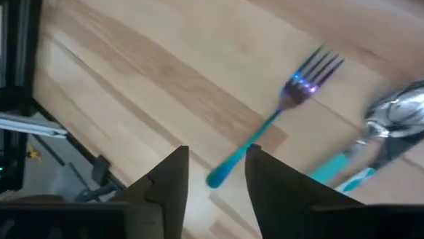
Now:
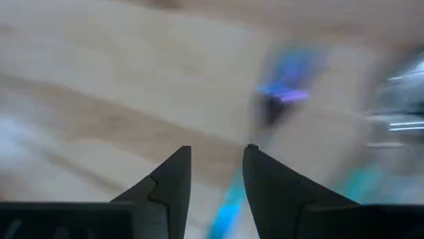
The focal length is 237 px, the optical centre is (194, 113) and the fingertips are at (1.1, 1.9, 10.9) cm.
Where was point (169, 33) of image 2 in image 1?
[234, 14]
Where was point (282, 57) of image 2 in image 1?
[314, 59]
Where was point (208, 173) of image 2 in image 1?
[229, 129]
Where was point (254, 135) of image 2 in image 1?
[274, 109]
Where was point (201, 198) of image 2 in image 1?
[216, 143]
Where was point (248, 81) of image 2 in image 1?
[282, 70]
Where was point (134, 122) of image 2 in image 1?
[182, 74]
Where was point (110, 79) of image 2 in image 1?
[174, 34]
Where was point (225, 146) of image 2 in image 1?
[249, 112]
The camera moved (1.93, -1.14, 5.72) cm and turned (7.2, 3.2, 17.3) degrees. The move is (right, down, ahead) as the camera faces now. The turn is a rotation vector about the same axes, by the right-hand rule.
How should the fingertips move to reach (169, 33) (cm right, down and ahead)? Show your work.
In image 1: (234, 14)
Lens distortion: small
With the camera's turn undone = (234, 14) rotated by (-7.2, -3.2, -17.3) degrees = (194, 42)
Disparity in x = 194 − 169 = 25 px
Pixels from centre = 194 − 194 = 0 px
Depth = (focal length × move right − pixels from centre × move ahead) ÷ disparity = (237 × 1.93 − 0 × 5.72) ÷ 25 = (457.41 − 0) ÷ 25 = 457.41 ÷ 25 = 18.3 cm
Right of the camera = (x − centre x) × depth ÷ focal length = (169 − 194) × 18.3 ÷ 237 = -1.9 cm
Down from the camera = (y − centre y) × depth ÷ focal length = (33 − 113) × 18.3 ÷ 237 = -6.2 cm
Offset = (right, down, depth) − fingertips = (-1.9, -6.2, 18.3) − (1.1, 1.9, 10.9) = (-3.0, -8.1, 7.4) cm
Would the fingertips close on that exact spot? no
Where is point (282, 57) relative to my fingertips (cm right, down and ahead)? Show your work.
In image 1: (314, 59)
Lens distortion: small
With the camera's turn undone = (314, 59) rotated by (-7.2, -3.2, -17.3) degrees = (279, 61)
Disparity in y = 61 − 57 = 4 px, too small to triangulate
Estimated depth ≈ 15.6 cm
Right of the camera = (x − centre x) × depth ÷ focal length = (282 − 194) × 15.6 ÷ 237 = 5.8 cm
Down from the camera = (y − centre y) × depth ÷ focal length = (57 − 113) × 15.6 ÷ 237 = -3.7 cm
Offset = (right, down, depth) − fingertips = (5.8, -3.7, 15.6) − (1.1, 1.9, 10.9) = (4.7, -5.6, 4.7) cm
Would the fingertips close on that exact spot? no
